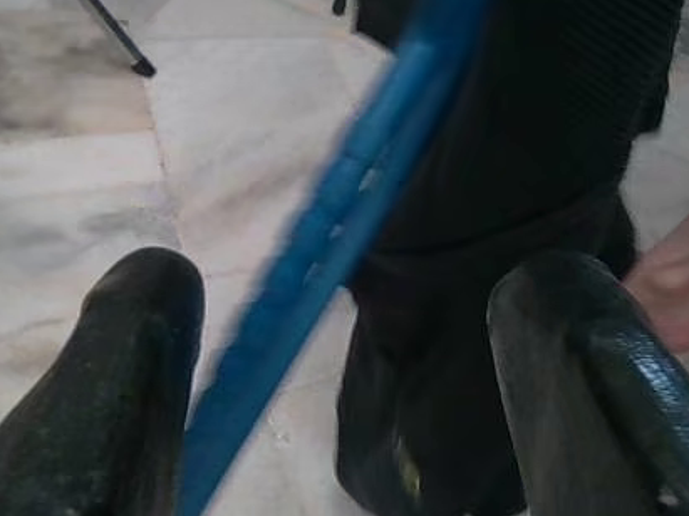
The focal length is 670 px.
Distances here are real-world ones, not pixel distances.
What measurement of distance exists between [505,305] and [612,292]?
0.016 m

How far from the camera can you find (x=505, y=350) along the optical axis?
0.098 meters

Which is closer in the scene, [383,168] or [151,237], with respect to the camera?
[383,168]

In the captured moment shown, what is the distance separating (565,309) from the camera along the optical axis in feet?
0.268

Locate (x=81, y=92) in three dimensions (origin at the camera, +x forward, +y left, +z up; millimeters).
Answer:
(1051, 419, 263)

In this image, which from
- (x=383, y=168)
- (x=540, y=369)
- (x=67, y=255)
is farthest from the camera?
(x=67, y=255)

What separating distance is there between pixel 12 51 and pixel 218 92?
0.370 m

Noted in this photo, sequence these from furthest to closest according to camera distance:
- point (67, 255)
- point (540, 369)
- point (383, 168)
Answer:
point (67, 255)
point (383, 168)
point (540, 369)

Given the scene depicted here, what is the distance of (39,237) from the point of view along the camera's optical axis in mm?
906

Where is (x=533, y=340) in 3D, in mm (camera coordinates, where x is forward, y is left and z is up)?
(86, -23, -10)

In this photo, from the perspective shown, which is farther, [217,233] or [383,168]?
[217,233]

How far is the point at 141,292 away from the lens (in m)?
0.080

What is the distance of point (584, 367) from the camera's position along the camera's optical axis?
0.073m

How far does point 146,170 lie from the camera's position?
97.4 cm

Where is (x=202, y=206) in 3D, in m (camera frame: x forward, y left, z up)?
(0.941, 0.200, 0.071)

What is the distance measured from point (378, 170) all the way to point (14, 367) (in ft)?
2.661

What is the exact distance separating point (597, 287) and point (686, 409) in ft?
0.075

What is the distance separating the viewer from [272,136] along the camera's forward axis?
101.0 centimetres

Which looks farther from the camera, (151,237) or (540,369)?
(151,237)

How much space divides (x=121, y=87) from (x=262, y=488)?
670mm

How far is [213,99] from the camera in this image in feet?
3.436

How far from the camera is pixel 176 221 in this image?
92.7cm

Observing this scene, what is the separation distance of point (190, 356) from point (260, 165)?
91.7 centimetres
